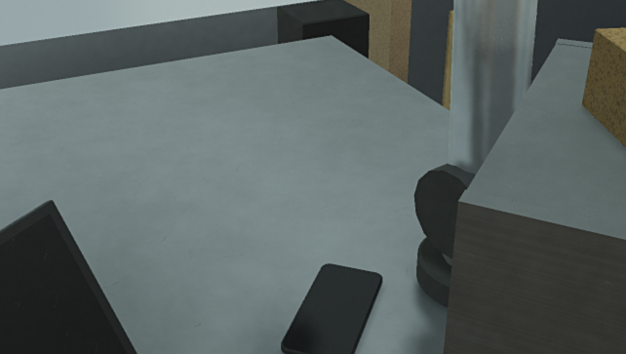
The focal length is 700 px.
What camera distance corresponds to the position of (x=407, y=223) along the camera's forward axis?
91.2cm

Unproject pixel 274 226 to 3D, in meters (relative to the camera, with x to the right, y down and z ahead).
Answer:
(-0.050, 0.064, 0.909)

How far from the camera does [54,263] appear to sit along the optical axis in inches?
22.05

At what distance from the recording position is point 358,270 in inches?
32.02

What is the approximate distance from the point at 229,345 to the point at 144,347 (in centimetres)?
8.7

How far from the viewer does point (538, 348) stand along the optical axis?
362 mm

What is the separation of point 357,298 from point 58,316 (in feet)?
1.084

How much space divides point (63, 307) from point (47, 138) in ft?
2.130

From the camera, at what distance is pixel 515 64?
65.5 cm

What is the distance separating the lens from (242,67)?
4.646 feet

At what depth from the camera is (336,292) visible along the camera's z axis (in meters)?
0.780

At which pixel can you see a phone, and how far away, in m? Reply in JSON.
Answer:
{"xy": [332, 315], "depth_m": 0.746}

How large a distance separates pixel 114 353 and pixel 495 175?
37.5 centimetres

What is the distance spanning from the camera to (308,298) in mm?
770

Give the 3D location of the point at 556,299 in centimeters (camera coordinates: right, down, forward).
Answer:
(11.7, 5.9, 34.5)
